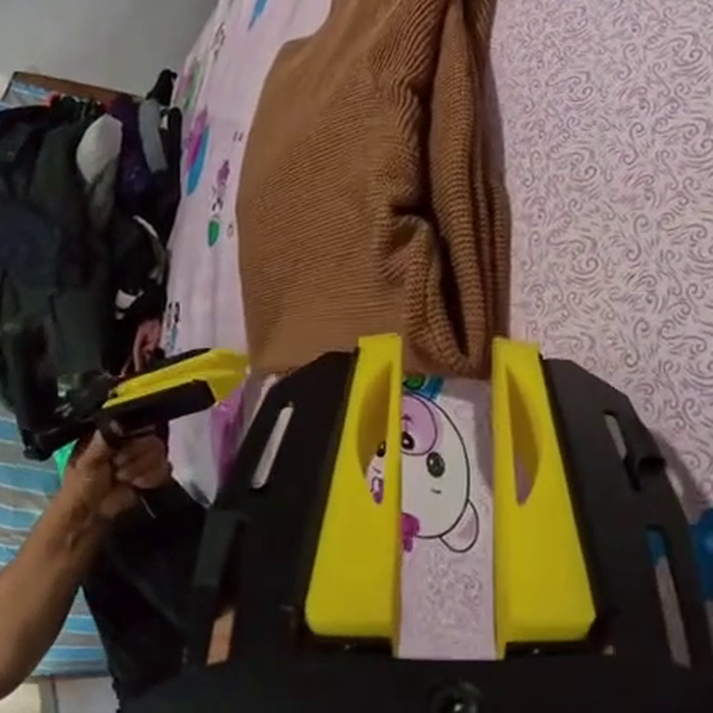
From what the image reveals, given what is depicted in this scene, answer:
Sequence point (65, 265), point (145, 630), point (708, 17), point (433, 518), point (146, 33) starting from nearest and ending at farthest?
1. point (708, 17)
2. point (433, 518)
3. point (145, 630)
4. point (65, 265)
5. point (146, 33)

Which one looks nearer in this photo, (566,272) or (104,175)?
(566,272)

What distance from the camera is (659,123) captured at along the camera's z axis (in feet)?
0.54

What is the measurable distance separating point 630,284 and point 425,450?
16.0cm

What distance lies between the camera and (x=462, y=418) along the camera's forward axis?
0.866ft

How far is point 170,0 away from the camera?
7.664 ft

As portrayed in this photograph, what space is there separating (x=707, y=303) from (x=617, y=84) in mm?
117

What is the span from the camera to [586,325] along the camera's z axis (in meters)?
0.20

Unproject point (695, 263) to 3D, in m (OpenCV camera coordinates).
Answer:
(0.132, -0.036, 0.154)

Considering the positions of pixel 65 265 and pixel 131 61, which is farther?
pixel 131 61

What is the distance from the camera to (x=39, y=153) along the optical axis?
1031mm

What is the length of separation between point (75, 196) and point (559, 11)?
1134 millimetres

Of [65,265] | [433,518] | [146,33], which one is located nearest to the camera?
[433,518]

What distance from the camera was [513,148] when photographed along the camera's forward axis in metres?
0.24

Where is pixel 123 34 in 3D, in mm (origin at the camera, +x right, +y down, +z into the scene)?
(-1435, -1796, 2262)

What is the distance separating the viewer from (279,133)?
0.39 m

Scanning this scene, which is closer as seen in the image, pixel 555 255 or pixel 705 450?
pixel 705 450

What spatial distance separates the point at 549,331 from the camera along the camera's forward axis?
0.22 metres

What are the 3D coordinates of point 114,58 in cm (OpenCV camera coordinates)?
(-145.2, -163.7, 227.0)

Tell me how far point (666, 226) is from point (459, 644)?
0.26m

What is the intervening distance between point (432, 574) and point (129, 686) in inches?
20.18

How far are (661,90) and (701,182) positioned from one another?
0.168 ft

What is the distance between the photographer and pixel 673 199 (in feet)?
0.53
